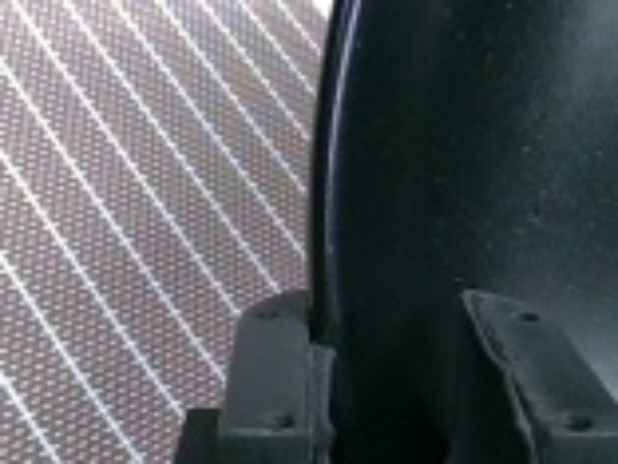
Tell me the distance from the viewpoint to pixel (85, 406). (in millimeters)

160 mm

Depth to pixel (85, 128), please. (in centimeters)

19.9 cm

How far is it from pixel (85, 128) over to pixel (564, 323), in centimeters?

11.9 cm

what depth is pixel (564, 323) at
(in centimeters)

13.0 cm

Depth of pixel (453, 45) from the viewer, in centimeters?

11.4 cm

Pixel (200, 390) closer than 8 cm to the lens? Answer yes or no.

No

